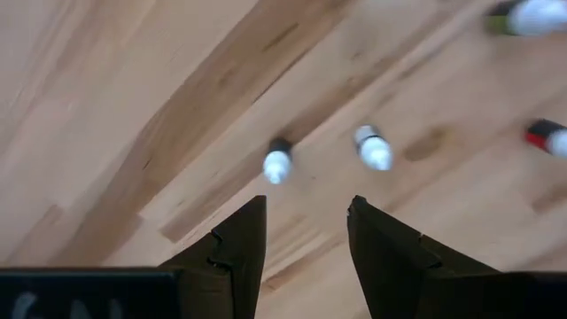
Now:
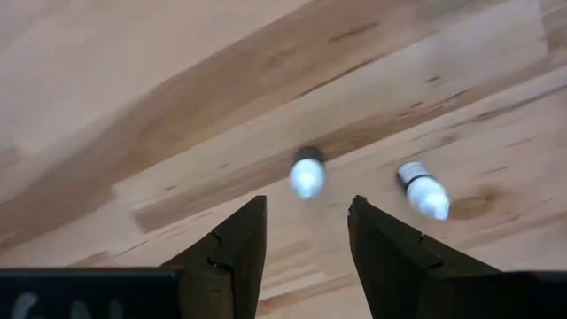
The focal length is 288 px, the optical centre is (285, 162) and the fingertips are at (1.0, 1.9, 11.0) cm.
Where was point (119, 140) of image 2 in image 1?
[129, 177]
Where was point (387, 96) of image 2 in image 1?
[324, 79]
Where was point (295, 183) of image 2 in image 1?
[266, 174]
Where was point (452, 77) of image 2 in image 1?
[370, 49]
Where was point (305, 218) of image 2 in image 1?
[293, 195]
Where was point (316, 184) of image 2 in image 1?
[282, 170]
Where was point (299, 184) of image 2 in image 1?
[269, 175]
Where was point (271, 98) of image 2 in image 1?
[233, 110]
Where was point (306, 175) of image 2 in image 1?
[274, 166]
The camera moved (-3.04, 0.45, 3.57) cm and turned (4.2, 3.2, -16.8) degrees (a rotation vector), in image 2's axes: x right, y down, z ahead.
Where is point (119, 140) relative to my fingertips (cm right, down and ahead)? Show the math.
Same point in image 1: (129, 177)
Lens distortion: small
With the camera's turn undone = (129, 177) rotated by (-4.2, -3.2, 16.8) degrees = (107, 149)
Shift in x = 107 - 119 = -12 px
Pixels from centre = 107 - 285 = -178 px
Depth = (focal length * move right - pixels from centre * move ahead) / shift = (288 * (-3.04) - (-178) * 3.57) / (-12) = (-875.52 - (-635.46)) / (-12) = -240.06 / (-12) = 20.0 cm
Right of the camera ~ -11.7 cm
Down from the camera ~ -1.6 cm
From the fingertips = (right, down, depth) - fingertips = (-11.7, -1.6, 20.0) - (1.0, 1.9, 11.0) = (-12.7, -3.5, 9.0) cm
Would the fingertips close on that exact spot? no
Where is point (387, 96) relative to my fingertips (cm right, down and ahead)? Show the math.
Same point in image 1: (324, 79)
Lens distortion: small
With the camera's turn undone = (324, 79) rotated by (-4.2, -3.2, 16.8) degrees = (326, 114)
Shift in x = 326 - 387 = -61 px
Pixels from centre = 326 - 285 = 41 px
Depth = (focal length * move right - pixels from centre * move ahead) / shift = (288 * (-3.04) - 41 * 3.57) / (-61) = (-875.52 - 146.37) / (-61) = -1021.89 / (-61) = 16.8 cm
Right of the camera = (x - centre x) * depth / focal length = (387 - 285) * 16.8 / 288 = 6.0 cm
Down from the camera = (y - centre y) * depth / focal length = (96 - 162) * 16.8 / 288 = -3.8 cm
From the fingertips = (right, down, depth) - fingertips = (6.0, -3.8, 16.8) - (1.0, 1.9, 11.0) = (5.0, -5.7, 5.8) cm
Would the fingertips close on that exact spot? no
